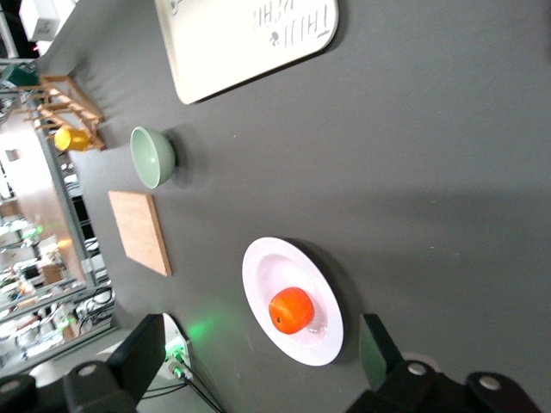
Question: More than 1 inch wide: is that true of the orange?
Answer: yes

Question: Any idea how far the orange @ 291,307 is from the plate @ 276,266?
Answer: approx. 3.2 inches

